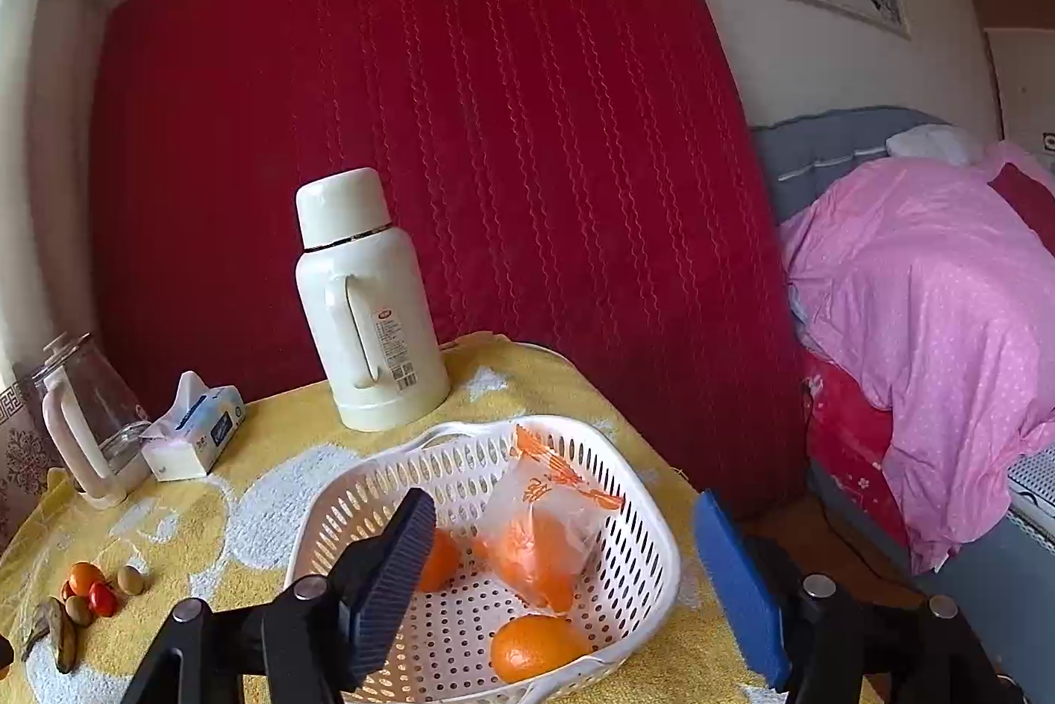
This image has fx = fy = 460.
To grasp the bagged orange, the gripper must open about 5.8 centimeters.
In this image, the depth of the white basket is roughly 18.9 centimeters.
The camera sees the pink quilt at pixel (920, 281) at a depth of 70.5 centimeters.
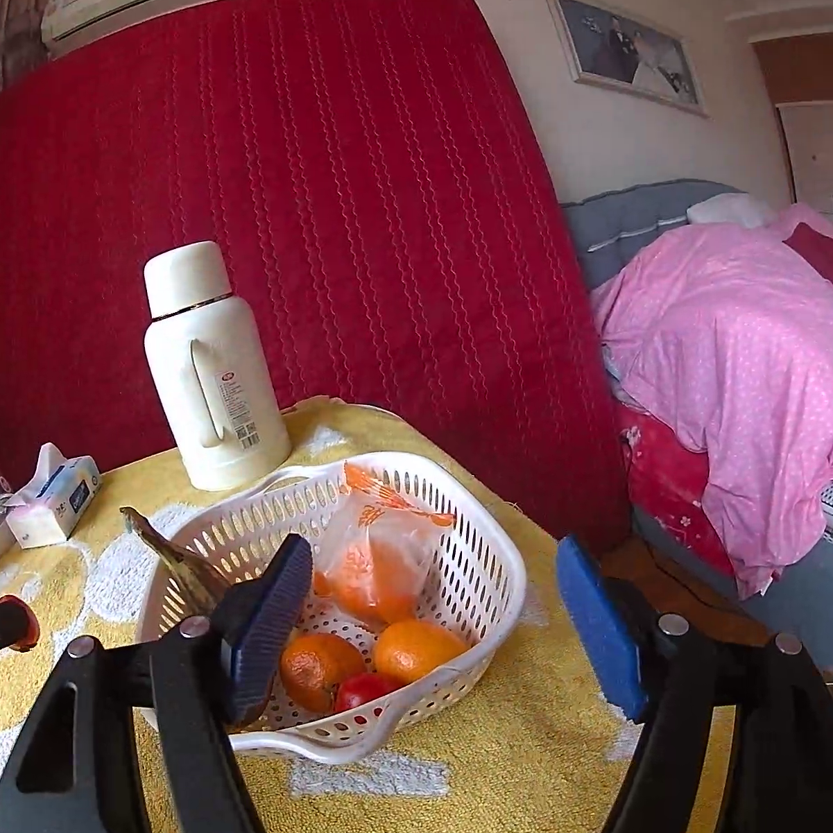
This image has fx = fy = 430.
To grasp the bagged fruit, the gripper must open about 5.8 centimeters.
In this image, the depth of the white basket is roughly 19.1 centimeters.
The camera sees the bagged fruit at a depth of 20.2 centimeters.
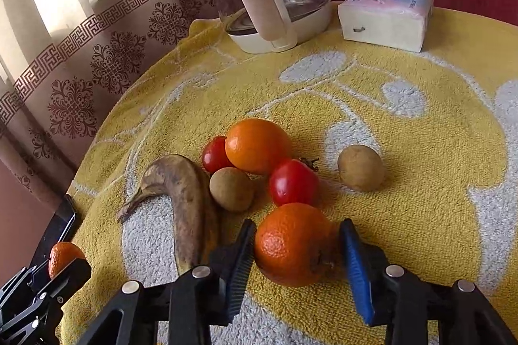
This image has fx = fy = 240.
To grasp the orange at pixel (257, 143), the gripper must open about 4.1 centimeters.
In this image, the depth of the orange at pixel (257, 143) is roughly 14.0 centimeters.
